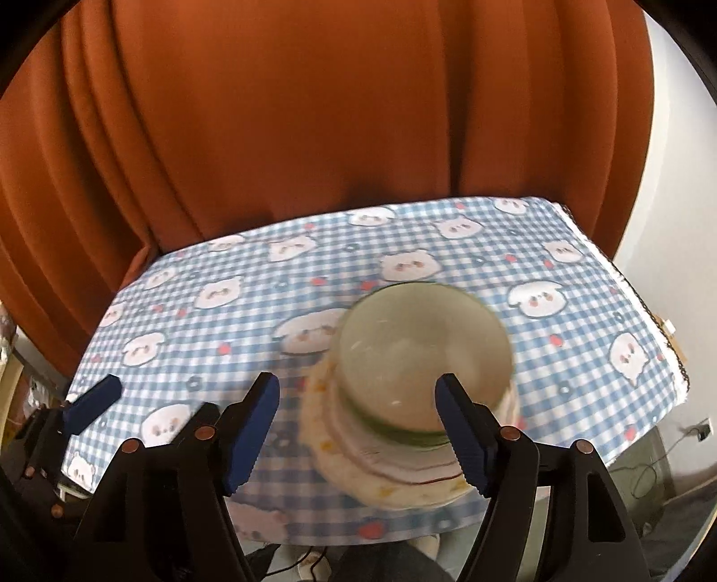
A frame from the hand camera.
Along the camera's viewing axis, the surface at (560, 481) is 5.5cm out.
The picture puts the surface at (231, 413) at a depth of 8.5cm.
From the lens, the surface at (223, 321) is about 40.7cm away.
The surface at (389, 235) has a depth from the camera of 52.1cm.
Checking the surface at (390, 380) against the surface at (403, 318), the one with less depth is the surface at (390, 380).
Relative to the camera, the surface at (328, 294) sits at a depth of 41.9cm.
